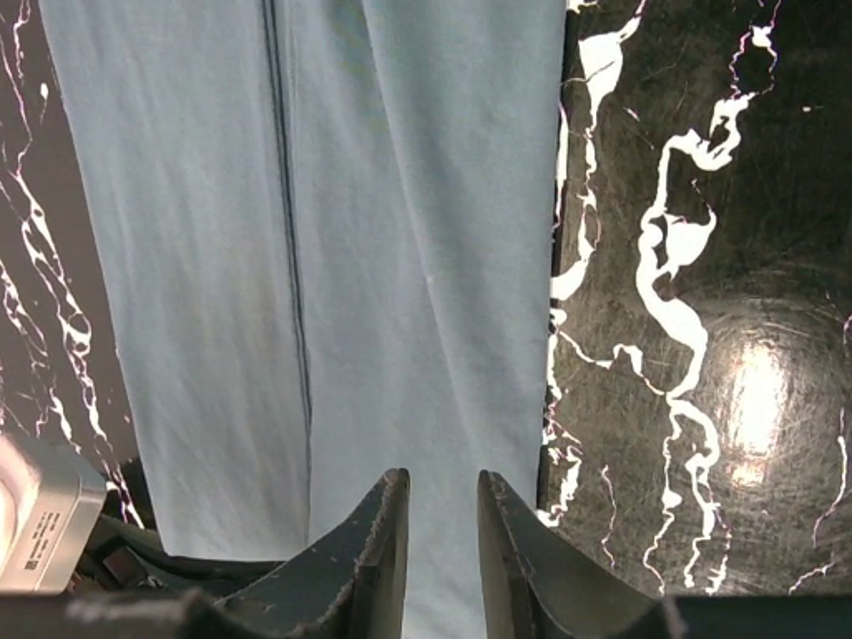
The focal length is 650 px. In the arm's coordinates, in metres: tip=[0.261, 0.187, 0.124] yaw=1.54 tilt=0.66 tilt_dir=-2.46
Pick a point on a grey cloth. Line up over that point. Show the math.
Grey cloth: pixel (318, 173)
Spot straight below the gripper: (581, 349)
Error right in the picture ≈ -0.111 m
Error up in the picture ≈ 0.062 m
Picture right, in the arm's axes = (cos(yaw), sin(yaw)) = (cos(1.54), sin(1.54)) = (0.031, 1.000)
Picture up, in the arm's axes = (-sin(yaw), cos(yaw)) = (-1.000, 0.031)
Move = error right * picture right + error up * picture up = -0.111 * (0.031, 1.000) + 0.062 * (-1.000, 0.031) = (-0.065, -0.109) m
New position = tip + move = (0.261, 0.187) + (-0.065, -0.109) = (0.196, 0.078) m
Length of the move = sqrt((-0.065)^2 + (-0.109)^2) = 0.127 m
Lined up before moving (within 0.02 m)? 0.127 >= 0.02, so no
